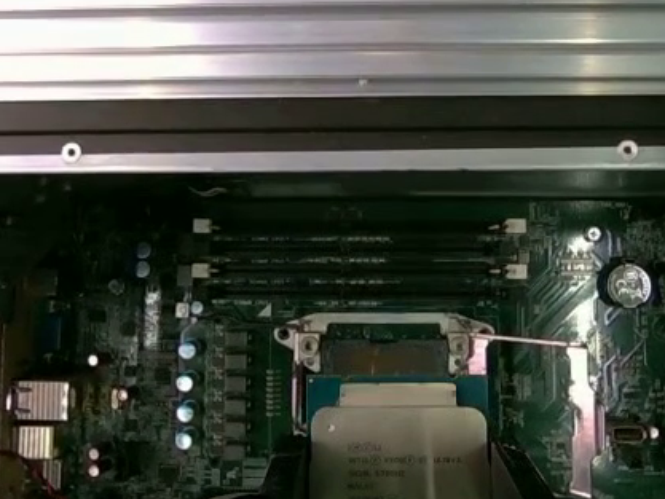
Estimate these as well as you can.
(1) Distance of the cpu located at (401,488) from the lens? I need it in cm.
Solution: approx. 15 centimetres
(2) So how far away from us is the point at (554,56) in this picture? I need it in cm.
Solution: approx. 32 centimetres
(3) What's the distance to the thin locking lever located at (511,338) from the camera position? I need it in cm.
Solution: approx. 29 centimetres
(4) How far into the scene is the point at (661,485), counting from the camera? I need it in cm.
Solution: approx. 29 centimetres
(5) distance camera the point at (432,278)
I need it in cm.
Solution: approx. 30 centimetres
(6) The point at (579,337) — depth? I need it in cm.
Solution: approx. 29 centimetres
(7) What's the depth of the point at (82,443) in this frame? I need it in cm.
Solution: approx. 31 centimetres
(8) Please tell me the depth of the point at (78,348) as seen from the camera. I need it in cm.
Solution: approx. 31 centimetres
